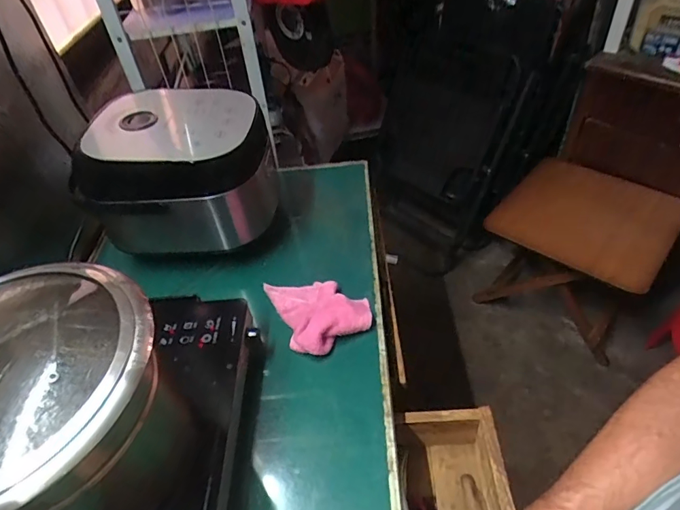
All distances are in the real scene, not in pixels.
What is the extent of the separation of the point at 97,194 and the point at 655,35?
1.782 metres

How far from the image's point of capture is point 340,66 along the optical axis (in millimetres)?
1723

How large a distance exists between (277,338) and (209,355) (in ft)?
0.524

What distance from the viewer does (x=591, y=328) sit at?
168.8cm

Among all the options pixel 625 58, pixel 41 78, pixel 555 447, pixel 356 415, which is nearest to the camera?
pixel 356 415

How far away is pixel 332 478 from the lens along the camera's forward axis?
1.926 ft

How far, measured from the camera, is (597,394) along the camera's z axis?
1569 mm

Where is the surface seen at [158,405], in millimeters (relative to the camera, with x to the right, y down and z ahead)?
(-231, 191, 573)

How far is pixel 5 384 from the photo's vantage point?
513 millimetres

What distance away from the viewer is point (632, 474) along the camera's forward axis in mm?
350

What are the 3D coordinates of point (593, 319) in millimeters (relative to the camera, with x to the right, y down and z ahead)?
(968, 248, 1706)

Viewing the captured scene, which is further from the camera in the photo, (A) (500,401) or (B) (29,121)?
(A) (500,401)

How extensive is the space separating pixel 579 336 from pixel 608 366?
146 millimetres

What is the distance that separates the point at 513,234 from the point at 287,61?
99.9 centimetres

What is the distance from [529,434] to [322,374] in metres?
1.075

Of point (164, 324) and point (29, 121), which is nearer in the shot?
point (164, 324)

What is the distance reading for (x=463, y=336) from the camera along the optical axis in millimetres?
1750

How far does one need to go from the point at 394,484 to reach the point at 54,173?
2.641 feet

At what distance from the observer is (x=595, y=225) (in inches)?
54.73

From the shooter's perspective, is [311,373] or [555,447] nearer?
[311,373]

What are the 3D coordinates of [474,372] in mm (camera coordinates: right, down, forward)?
(490, 425, 1626)

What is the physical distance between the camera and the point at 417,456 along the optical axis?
75.2 cm

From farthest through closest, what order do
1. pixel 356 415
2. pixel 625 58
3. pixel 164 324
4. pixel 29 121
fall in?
pixel 625 58
pixel 29 121
pixel 164 324
pixel 356 415
